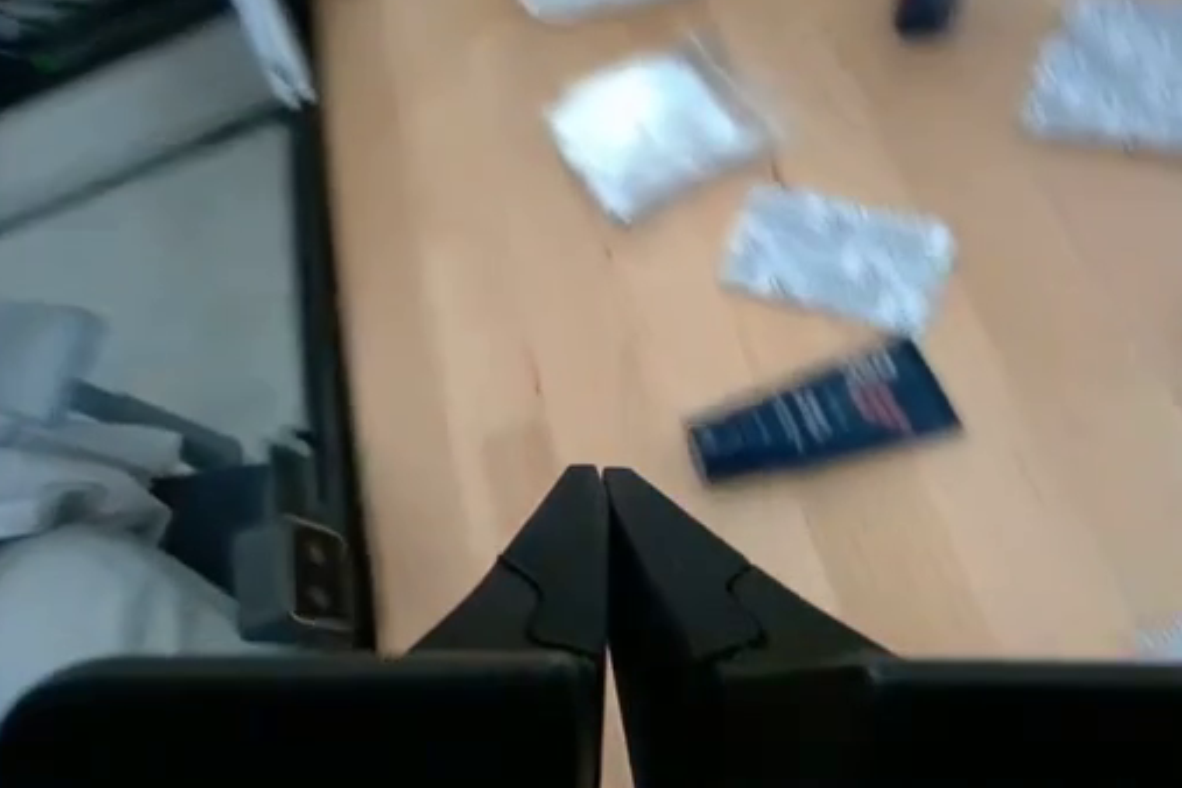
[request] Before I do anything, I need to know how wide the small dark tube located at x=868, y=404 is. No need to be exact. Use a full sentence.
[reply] The span of the small dark tube located at x=868, y=404 from edge to edge is 4 centimetres.
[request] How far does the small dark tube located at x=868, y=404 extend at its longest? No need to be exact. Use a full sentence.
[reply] The actual length of the small dark tube located at x=868, y=404 is close to 10 centimetres.
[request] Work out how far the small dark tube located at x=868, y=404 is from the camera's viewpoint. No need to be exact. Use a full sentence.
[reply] The depth of the small dark tube located at x=868, y=404 is 30 centimetres.
